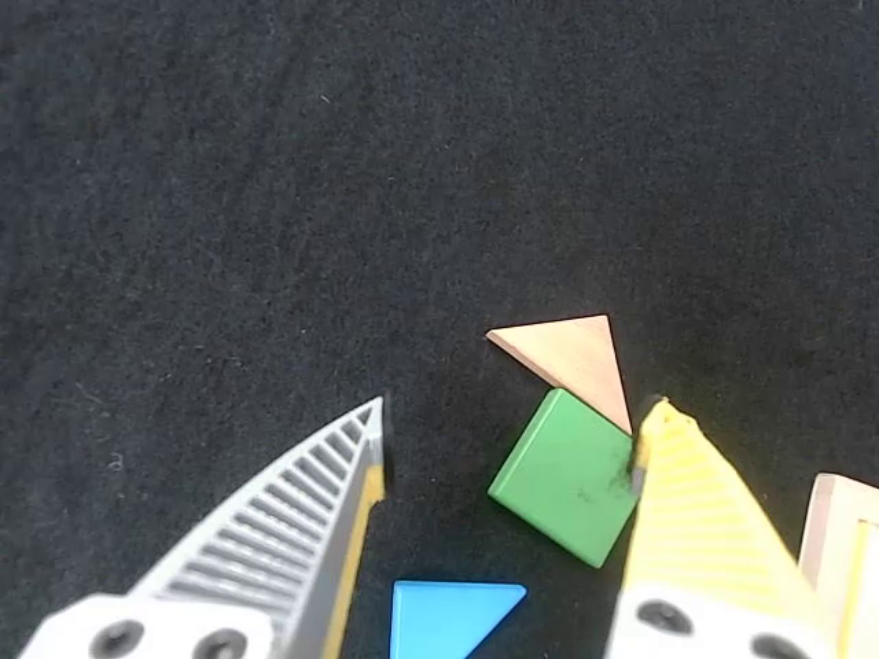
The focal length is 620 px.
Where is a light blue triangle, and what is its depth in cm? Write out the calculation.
Position in the image: (447, 611)
Edge pixels: (390, 619), (503, 619)
Span in pixels = 503 - 390 = 113 px
True span: about 2.9 cm
Depth = focal length * true span / span in pixels = 620 * 2.9 / 113 = 15.9 cm
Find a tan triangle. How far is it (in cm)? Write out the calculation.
Position in the image: (563, 360)
Edge pixels: (556, 386), (602, 314)
Span in pixels = sqrt((602 - 556)^2 + (386 - 314)^2) = 85 px
True span: about 2.6 cm
Depth = focal length * true span / span in pixels = 620 * 2.6 / 85 = 19.0 cm
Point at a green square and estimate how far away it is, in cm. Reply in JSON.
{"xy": [566, 474], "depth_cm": 16.7}
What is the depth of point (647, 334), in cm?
18.5
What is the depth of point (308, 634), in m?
0.079
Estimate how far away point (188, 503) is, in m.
0.160
